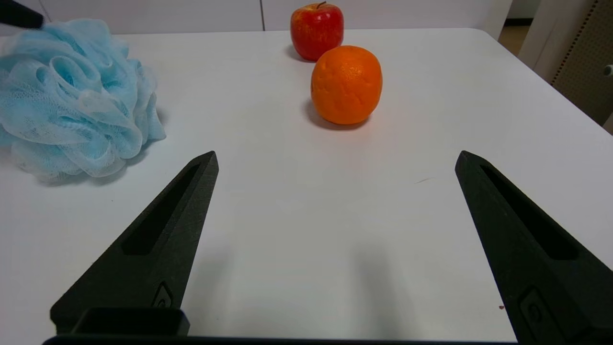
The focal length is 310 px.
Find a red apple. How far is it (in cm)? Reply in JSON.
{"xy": [316, 29], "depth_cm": 42.7}
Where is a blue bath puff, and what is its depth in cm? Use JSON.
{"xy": [79, 102], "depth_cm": 23.6}
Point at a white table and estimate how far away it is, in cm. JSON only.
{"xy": [297, 230], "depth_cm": 23.4}
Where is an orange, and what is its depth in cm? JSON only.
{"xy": [346, 85], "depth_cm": 29.0}
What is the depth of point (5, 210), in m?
0.257
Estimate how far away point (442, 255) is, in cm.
21.5
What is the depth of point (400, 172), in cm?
28.0
